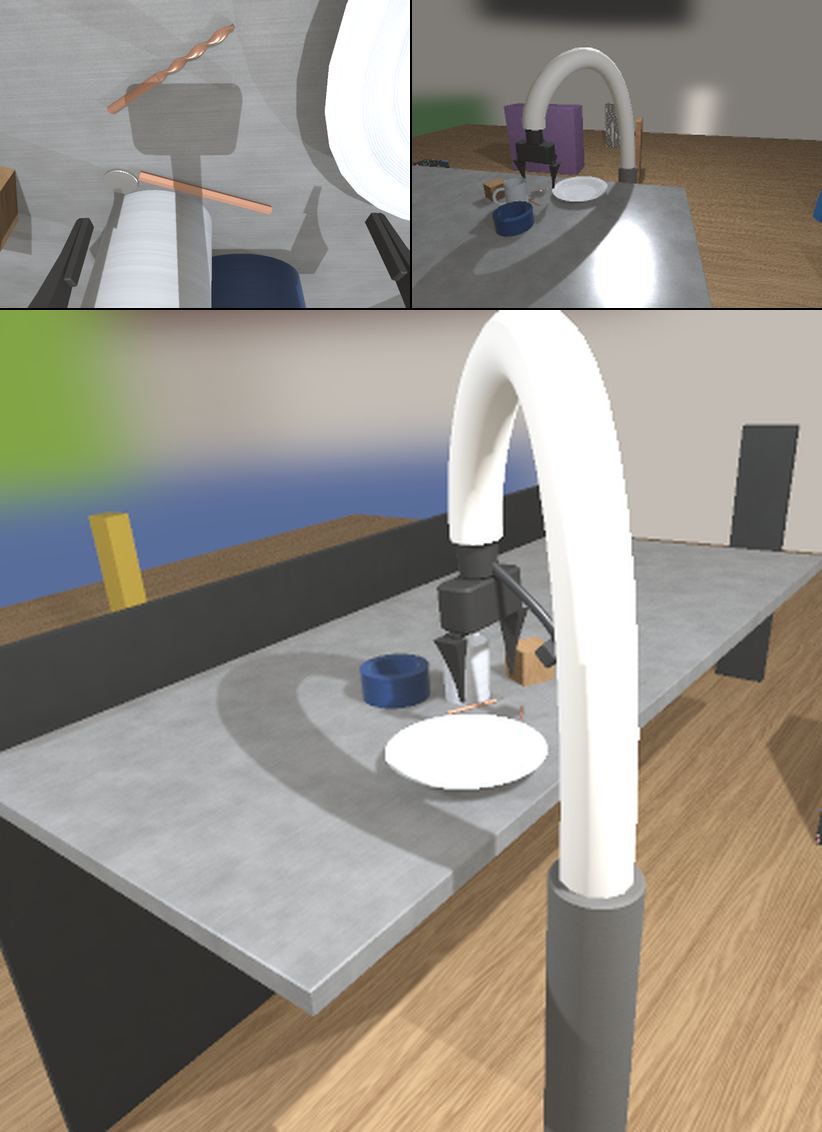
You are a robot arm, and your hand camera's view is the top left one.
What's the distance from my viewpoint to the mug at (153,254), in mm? 141 millimetres.
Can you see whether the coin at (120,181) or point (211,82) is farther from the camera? The coin at (120,181).
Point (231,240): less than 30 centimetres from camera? Yes.
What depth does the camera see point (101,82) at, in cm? 12.1 centimetres.
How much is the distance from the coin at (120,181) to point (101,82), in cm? 6.1 centimetres.
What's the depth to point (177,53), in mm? 112 millimetres.
